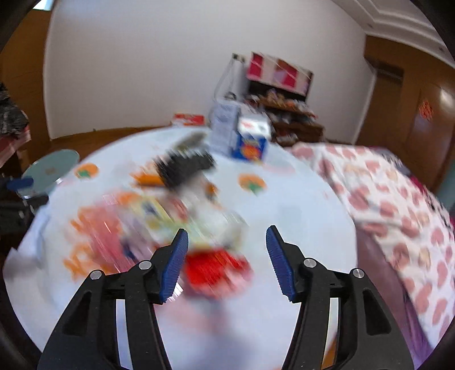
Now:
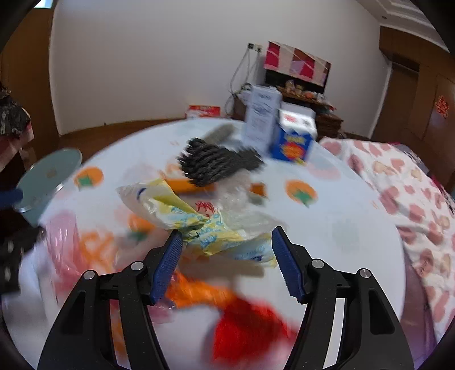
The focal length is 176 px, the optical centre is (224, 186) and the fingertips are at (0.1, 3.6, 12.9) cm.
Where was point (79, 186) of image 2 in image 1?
[79, 177]
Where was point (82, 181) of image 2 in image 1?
[81, 173]
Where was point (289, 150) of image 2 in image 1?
[247, 151]
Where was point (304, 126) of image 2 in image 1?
[260, 131]
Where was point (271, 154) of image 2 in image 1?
[232, 155]
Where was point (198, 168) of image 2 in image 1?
[169, 171]
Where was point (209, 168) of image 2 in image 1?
[176, 170]
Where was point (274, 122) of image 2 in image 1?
[234, 128]
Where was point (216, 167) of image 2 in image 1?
[181, 169]
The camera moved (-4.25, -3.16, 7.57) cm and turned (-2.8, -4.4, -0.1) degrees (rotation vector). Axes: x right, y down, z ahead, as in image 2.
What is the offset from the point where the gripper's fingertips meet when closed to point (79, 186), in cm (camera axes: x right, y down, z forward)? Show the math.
Same point in image 1: (79, 177)
Lens distortion: too large to triangulate
Depth ≈ 20.4 cm
Right of the camera ≈ -22.6 cm
Down from the camera ≈ 0.0 cm
From the fingertips = (right, down, depth) − fingertips = (-22.6, 0.0, 20.4) − (0.1, 3.6, 12.9) = (-22.7, -3.6, 7.5) cm
Between the fingers? no
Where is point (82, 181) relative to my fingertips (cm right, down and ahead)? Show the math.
Same point in image 1: (81, 173)
Lens distortion: too large to triangulate
Depth ≈ 21.3 cm
Right of the camera ≈ -22.7 cm
Down from the camera ≈ -0.8 cm
From the fingertips = (right, down, depth) − fingertips = (-22.7, -0.8, 21.3) − (0.1, 3.6, 12.9) = (-22.8, -4.4, 8.4) cm
Between the fingers? no
